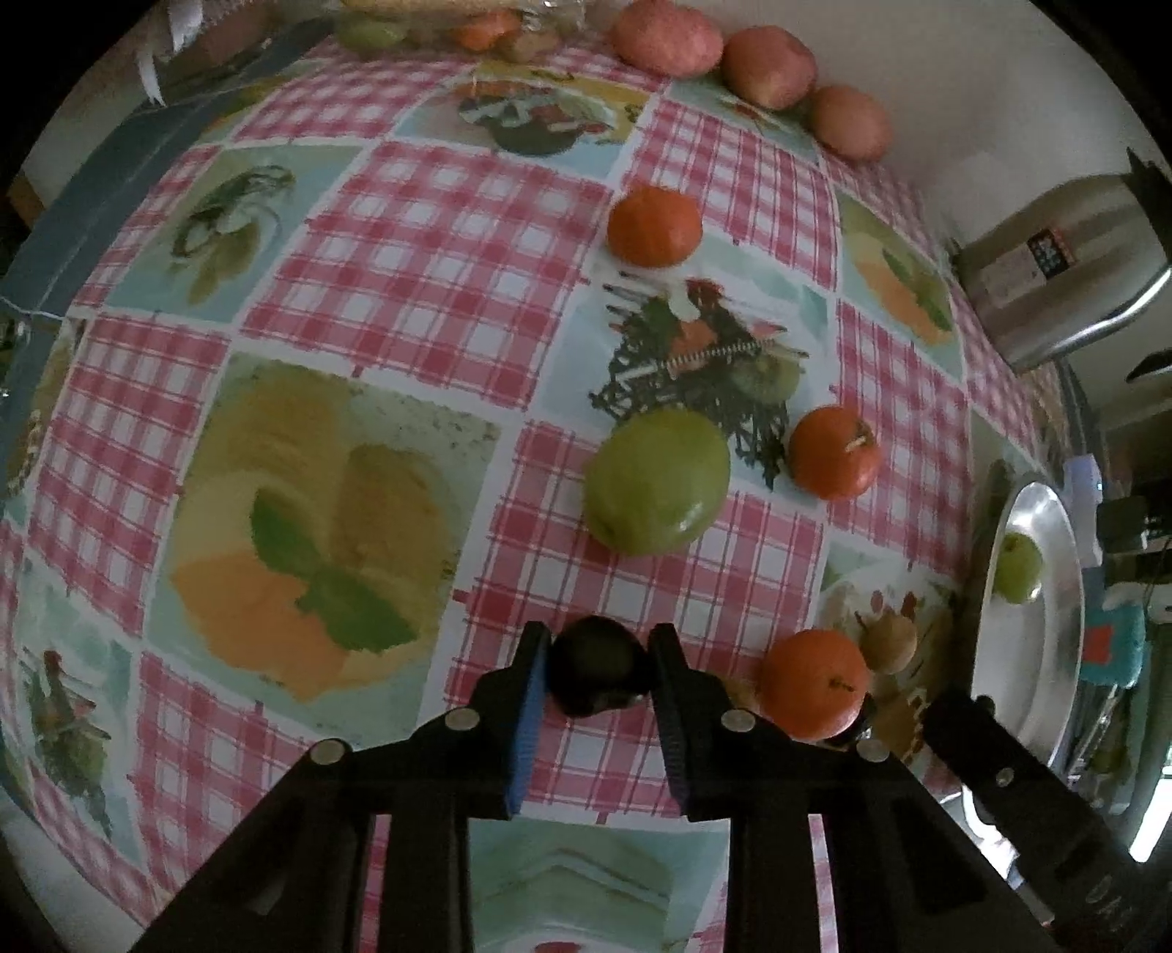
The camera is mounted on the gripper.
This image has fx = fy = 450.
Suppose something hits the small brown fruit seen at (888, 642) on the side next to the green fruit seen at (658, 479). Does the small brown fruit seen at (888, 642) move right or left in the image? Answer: right
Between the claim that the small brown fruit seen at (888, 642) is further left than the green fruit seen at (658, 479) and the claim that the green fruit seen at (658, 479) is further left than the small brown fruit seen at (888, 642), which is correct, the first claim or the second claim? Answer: the second claim
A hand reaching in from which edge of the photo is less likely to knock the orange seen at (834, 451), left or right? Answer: left
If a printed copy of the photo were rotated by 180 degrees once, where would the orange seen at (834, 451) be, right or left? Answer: left
